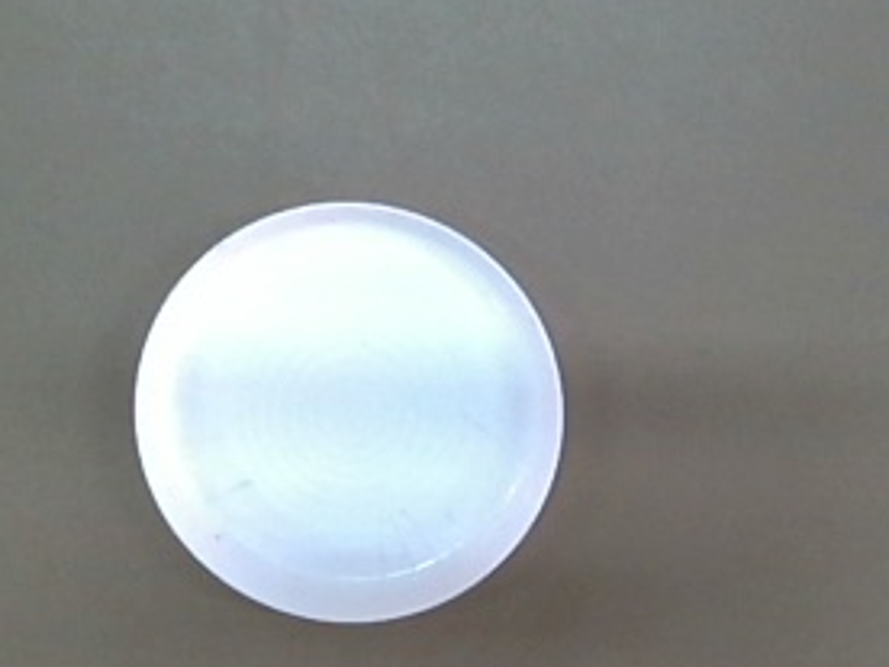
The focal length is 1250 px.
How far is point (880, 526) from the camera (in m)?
0.569
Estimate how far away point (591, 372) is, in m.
0.552
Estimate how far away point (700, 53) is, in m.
0.522
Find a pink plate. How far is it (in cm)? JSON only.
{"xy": [349, 414], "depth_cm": 55.4}
